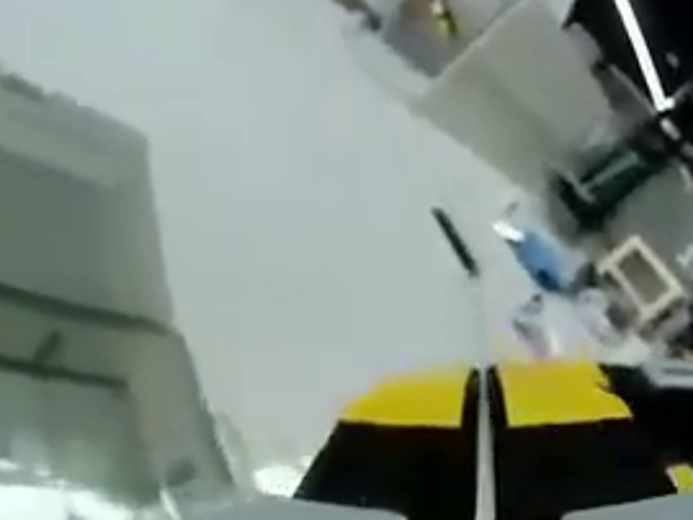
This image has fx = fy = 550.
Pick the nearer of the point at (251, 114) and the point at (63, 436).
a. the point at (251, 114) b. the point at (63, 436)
b. the point at (63, 436)
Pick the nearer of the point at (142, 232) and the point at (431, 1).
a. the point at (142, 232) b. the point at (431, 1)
a. the point at (142, 232)
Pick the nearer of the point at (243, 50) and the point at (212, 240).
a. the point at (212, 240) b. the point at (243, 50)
a. the point at (212, 240)
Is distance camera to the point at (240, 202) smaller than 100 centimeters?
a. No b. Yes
b. Yes
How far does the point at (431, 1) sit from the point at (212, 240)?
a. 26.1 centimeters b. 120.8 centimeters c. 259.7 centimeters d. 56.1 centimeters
b. 120.8 centimeters
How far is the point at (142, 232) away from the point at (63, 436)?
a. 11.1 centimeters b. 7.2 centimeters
a. 11.1 centimeters
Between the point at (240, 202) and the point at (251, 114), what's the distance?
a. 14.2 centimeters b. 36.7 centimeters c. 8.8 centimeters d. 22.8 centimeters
a. 14.2 centimeters
